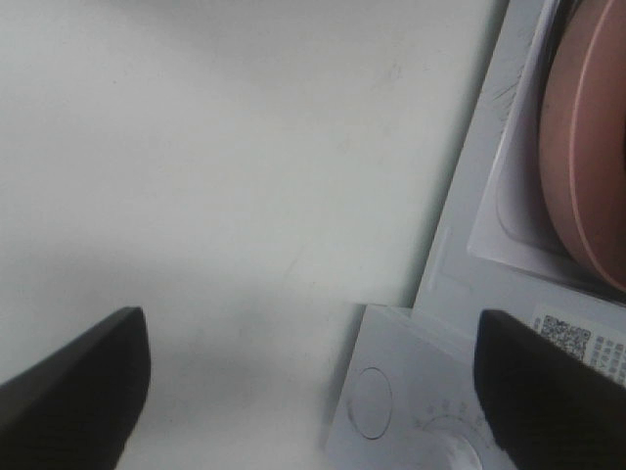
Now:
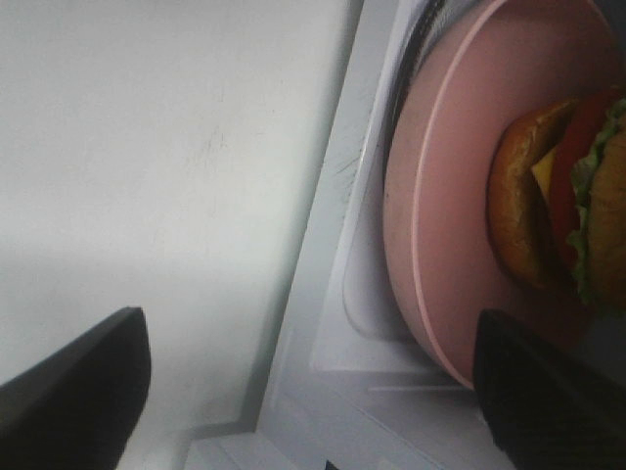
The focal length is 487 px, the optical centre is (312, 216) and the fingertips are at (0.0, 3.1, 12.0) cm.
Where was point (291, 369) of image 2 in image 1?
[449, 257]
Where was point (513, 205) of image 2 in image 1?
out of view
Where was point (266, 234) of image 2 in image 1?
[426, 155]
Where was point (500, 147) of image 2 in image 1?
out of view
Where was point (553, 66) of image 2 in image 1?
out of view
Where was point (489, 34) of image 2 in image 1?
out of view
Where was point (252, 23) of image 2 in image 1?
out of view
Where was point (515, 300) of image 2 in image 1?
out of view
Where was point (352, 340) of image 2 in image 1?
[502, 239]
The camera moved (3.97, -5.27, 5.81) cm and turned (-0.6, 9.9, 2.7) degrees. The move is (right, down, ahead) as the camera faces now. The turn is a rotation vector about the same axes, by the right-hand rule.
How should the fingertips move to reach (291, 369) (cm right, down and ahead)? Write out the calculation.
In image 1: (449, 257)
Lens distortion: small
Corrected for the turn = (449, 257) rotated by (0.6, -9.9, -2.7) degrees = (363, 246)
Parallax in y = 246 - 369 = -123 px
Pixels from centre = 246 - 216 = 30 px
Depth = (focal length · move down - pixels from centre · move ahead) / parallax = (487 · (-5.27) - 30 · 5.81) / (-123) = (-2566.49 - 174.3) / (-123) = -2740.79 / (-123) = 22.3 cm
Right of the camera = (x - centre x) · depth / focal length = (291 - 312) · 22.3 / 487 = -1.0 cm
Down from the camera = (y - centre y) · depth / focal length = (369 - 216) · 22.3 / 487 = 7.0 cm
Offset = (right, down, depth) - fingertips = (-1.0, 7.0, 22.3) - (0.0, 3.1, 12.0) = (-1.0, 3.9, 10.3) cm
Between the fingers? no
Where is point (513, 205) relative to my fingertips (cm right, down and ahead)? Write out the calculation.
In image 1: out of view, so can't triangulate
Depth ≈ 25.1 cm
Right of the camera ≈ 10.2 cm
Down from the camera ≈ -0.6 cm
Offset = (right, down, depth) - fingertips = (10.2, -0.6, 25.1) - (0.0, 3.1, 12.0) = (10.2, -3.7, 13.1) cm
Between the fingers? no
